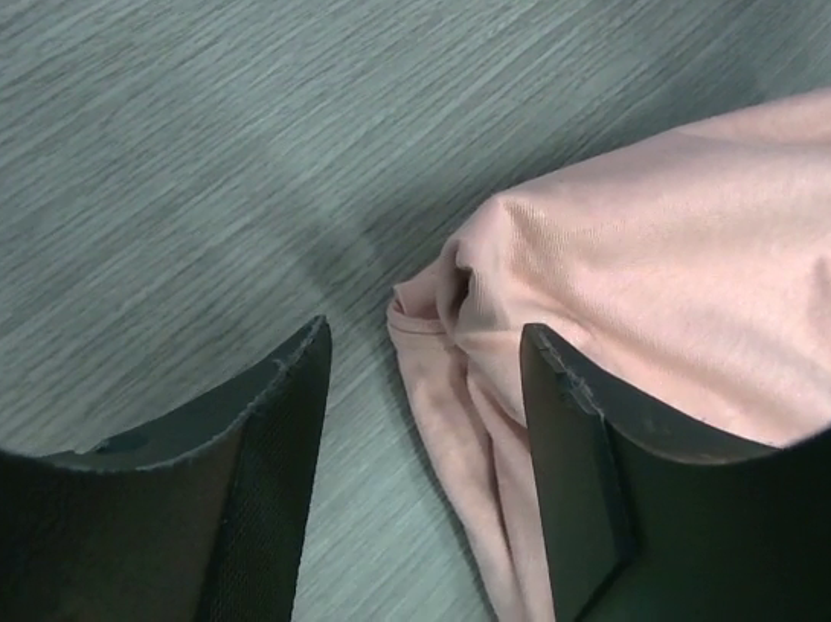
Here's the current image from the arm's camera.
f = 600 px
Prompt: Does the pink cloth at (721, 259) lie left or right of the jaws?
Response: right

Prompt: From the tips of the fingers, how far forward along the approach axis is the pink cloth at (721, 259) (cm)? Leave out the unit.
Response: 5.1

